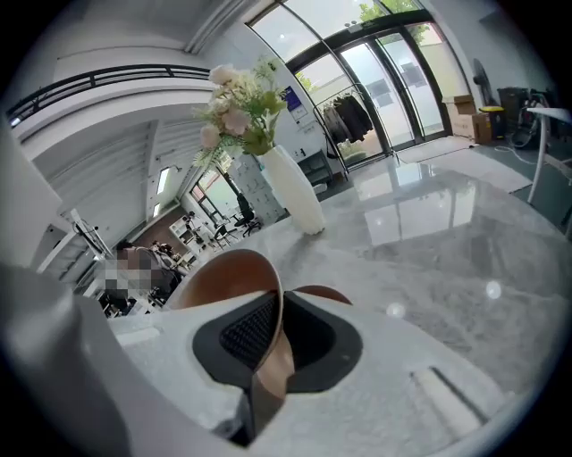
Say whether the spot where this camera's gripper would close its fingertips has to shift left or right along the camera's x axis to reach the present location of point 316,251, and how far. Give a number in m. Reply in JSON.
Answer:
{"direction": "right", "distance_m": 0.079}

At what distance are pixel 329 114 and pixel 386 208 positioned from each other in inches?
109.96

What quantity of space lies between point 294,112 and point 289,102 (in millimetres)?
240

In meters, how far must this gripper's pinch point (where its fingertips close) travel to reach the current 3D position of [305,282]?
0.136

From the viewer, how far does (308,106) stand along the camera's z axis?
6.984 feet

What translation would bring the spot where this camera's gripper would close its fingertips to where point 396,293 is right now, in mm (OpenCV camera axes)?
(146, 29, 20)

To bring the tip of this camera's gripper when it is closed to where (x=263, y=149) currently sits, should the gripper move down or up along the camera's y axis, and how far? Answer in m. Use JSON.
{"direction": "up", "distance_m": 0.203}

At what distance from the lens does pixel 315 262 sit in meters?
0.249

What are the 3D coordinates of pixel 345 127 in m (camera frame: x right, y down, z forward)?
(1.114, -1.740, 1.944)

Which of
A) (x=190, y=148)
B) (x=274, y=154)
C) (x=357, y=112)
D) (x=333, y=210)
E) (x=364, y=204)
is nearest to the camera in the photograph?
(x=274, y=154)

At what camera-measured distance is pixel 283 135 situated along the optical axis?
265.2 centimetres

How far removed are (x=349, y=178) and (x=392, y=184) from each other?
2610 millimetres

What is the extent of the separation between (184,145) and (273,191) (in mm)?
2527

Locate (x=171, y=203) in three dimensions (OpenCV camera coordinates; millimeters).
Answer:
(-4876, -1013, 4959)

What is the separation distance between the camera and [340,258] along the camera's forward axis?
22.3cm

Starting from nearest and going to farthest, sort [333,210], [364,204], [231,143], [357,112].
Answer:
[231,143] → [364,204] → [333,210] → [357,112]

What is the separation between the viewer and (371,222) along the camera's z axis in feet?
0.798

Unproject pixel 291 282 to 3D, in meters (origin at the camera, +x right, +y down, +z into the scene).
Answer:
(0.018, 0.106, 0.243)

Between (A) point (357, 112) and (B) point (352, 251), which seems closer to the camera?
(B) point (352, 251)

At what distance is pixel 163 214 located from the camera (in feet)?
15.389

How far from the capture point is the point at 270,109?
18.9 centimetres

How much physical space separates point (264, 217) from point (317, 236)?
138.19 inches

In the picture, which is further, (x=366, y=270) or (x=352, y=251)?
(x=352, y=251)

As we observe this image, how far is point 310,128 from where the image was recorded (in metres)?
2.387

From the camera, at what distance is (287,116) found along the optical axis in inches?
93.60

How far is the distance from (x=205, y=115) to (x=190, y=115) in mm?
2909

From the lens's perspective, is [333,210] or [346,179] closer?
[333,210]
